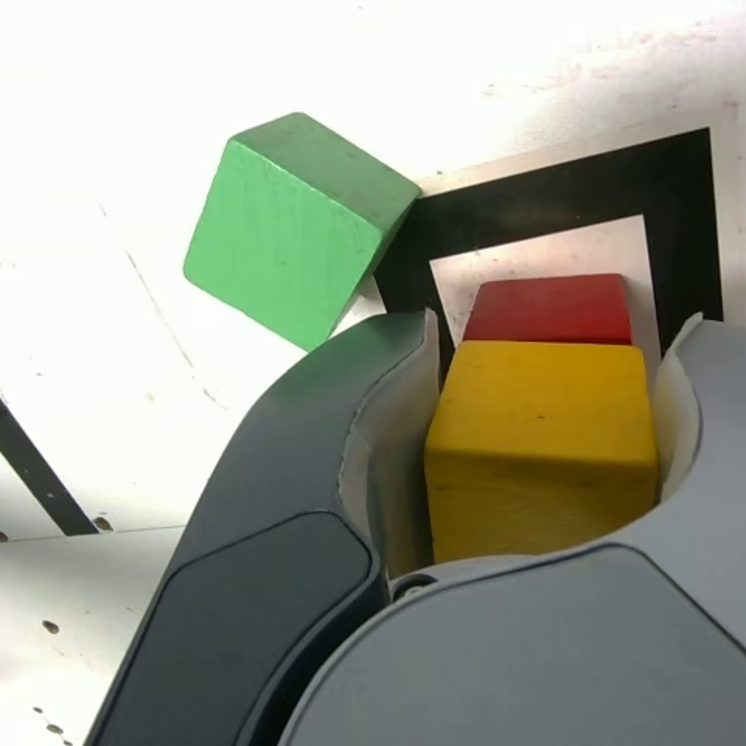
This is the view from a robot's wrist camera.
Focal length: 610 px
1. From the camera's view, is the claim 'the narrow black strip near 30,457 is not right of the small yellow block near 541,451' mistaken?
no
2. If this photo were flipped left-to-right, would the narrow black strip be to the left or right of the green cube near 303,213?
right
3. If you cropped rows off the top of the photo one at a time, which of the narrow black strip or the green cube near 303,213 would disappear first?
the green cube
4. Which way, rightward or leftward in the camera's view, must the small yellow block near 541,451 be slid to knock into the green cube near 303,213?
leftward
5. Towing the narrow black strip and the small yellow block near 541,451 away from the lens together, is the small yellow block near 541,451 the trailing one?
yes
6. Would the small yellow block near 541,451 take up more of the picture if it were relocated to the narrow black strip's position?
no
